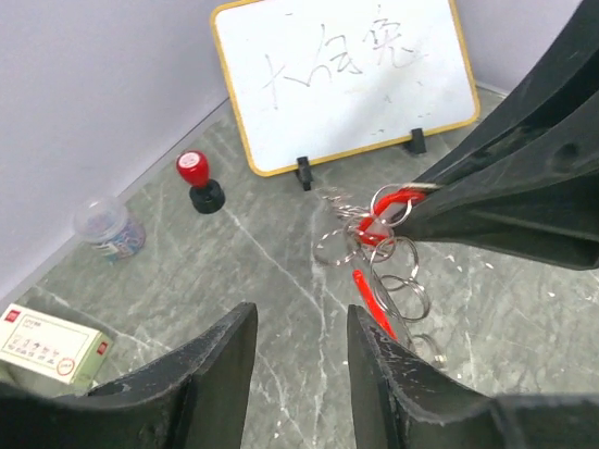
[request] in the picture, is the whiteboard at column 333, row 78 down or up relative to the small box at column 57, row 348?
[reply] Up
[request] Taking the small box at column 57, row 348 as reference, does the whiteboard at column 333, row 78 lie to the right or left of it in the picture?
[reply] Right
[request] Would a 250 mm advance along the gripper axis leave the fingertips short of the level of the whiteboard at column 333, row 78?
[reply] Yes
